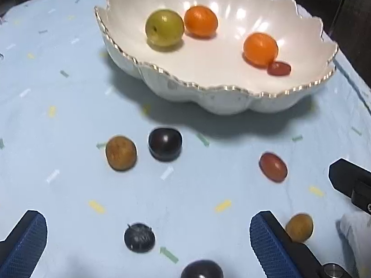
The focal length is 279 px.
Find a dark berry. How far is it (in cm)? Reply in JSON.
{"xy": [139, 237], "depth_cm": 18.3}
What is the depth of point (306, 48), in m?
0.301
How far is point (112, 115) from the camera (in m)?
0.272
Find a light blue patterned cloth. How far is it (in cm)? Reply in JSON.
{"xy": [43, 119], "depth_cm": 26.5}
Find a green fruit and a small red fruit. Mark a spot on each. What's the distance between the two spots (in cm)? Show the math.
Green fruit: at (165, 29), depth ≈ 30.8 cm
Small red fruit: at (279, 69), depth ≈ 29.8 cm
Offset in the image plane ≈ 14.4 cm
Depth offset = 30.8 - 29.8 = 1.0 cm
Total distance = √(offset in the image plane² + depth offset²) = √(14.4² + 1.0²) = 14.4 cm
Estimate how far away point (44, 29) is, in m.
0.378
